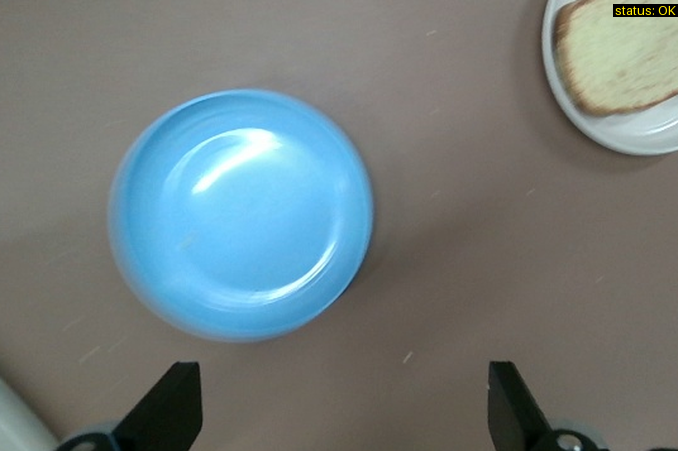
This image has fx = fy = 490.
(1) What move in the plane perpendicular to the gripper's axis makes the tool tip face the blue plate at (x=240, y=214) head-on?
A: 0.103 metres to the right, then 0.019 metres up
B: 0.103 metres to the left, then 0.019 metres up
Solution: B: 0.103 metres to the left, then 0.019 metres up
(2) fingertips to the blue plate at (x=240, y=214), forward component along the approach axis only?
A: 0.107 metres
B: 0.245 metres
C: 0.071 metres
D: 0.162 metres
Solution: B: 0.245 metres
